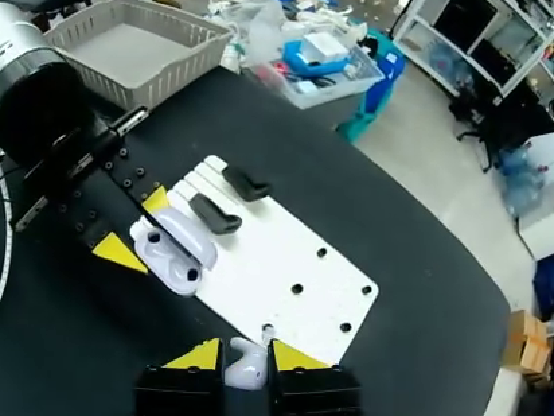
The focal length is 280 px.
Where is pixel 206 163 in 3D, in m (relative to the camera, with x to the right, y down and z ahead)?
(-0.096, -0.062, 0.379)

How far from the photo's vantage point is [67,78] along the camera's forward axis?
12.2 centimetres

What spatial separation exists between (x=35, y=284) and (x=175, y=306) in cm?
18.8

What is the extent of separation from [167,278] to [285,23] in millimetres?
1079

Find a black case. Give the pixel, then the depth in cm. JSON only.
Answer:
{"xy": [211, 214], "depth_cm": 31.5}

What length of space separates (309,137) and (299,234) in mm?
185

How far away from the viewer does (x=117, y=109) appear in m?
0.392

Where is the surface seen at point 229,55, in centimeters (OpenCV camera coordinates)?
(-13.9, -48.7, 80.1)

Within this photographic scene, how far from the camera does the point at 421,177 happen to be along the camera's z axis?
1.745 metres

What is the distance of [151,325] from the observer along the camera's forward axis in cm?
27.4

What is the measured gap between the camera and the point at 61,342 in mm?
229

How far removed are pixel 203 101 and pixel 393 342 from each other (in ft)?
1.563

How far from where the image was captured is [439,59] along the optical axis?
7.738 ft

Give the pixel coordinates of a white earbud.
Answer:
(245, 369)

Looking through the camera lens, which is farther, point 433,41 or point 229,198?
point 433,41

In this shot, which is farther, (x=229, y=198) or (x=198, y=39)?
(x=198, y=39)

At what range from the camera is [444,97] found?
252.7 cm

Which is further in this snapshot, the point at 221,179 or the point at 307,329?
the point at 221,179

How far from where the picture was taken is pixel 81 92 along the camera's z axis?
14.2cm
